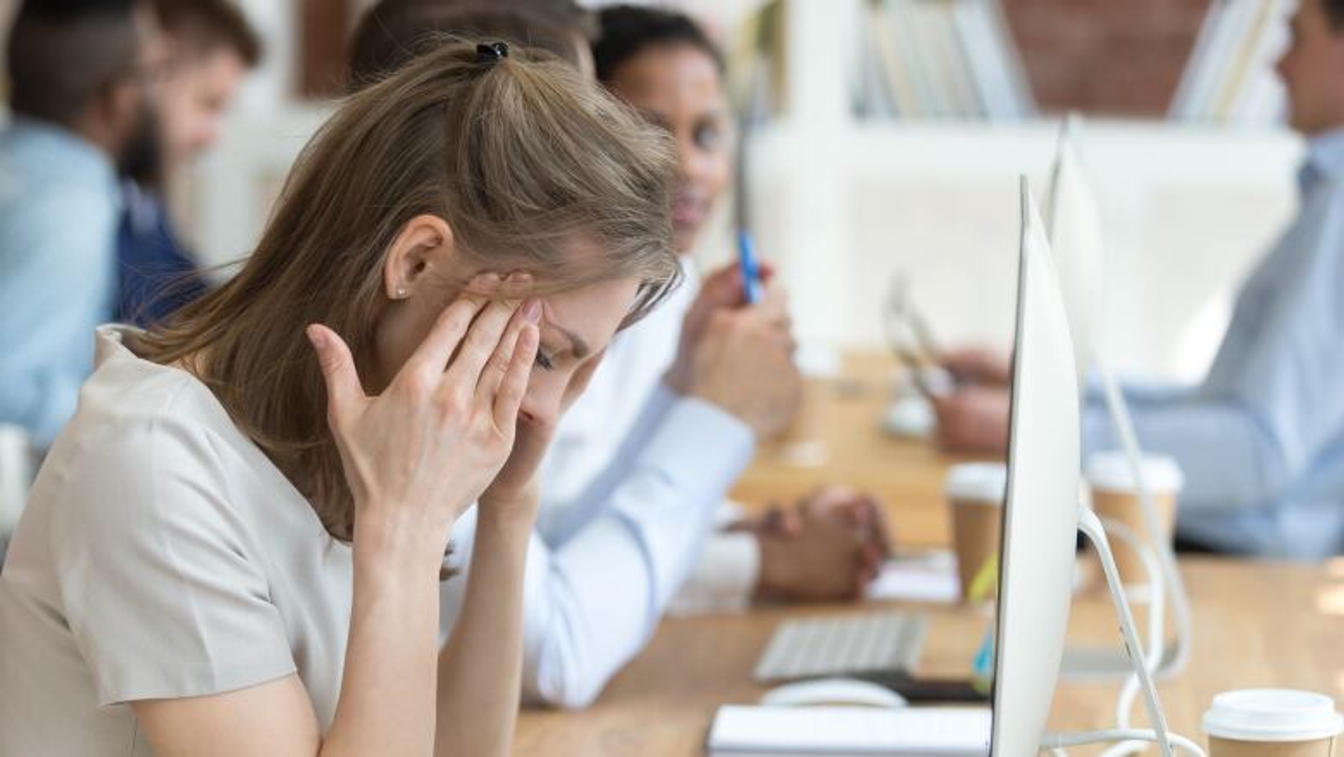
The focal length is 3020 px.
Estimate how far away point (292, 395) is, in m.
2.010
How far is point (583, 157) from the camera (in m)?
2.012
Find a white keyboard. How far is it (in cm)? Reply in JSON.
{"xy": [843, 645], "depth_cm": 255.5}
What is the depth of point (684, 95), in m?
3.122
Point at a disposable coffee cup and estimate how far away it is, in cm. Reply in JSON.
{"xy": [976, 516], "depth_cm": 275.8}
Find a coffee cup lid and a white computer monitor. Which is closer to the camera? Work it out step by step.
Coffee cup lid: pixel (1272, 716), depth ≈ 198.6 cm
White computer monitor: pixel (1076, 242), depth ≈ 252.7 cm
Comparison: 198.6 < 252.7
Answer: coffee cup lid
